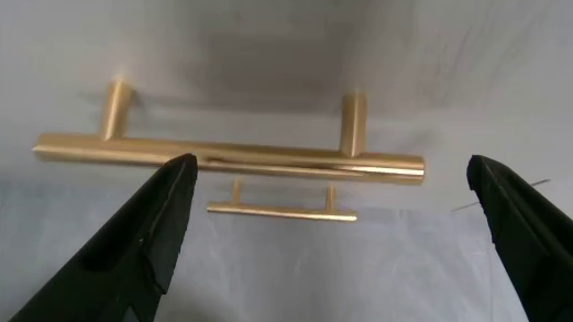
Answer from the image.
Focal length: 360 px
what depth is the point at (449, 240) at
~53.2 cm
Estimate the real-world distance between the point at (365, 289) and the point at (238, 307).
~19.3 cm
Depth to the point at (396, 219), please.
~54.7 cm
Is the point at (365, 289) nearer than 27 cm to the camera or not?
nope
